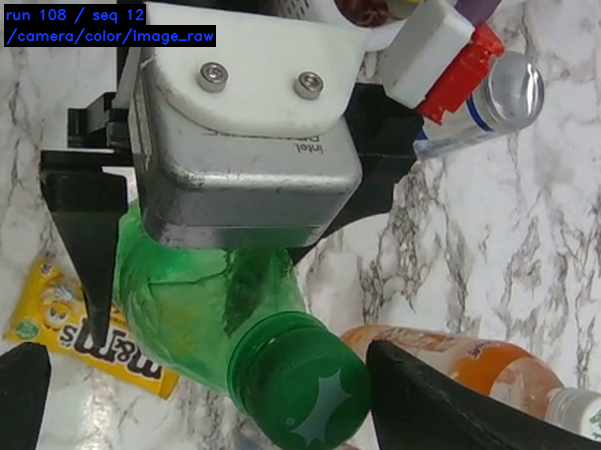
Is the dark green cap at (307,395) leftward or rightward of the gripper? right
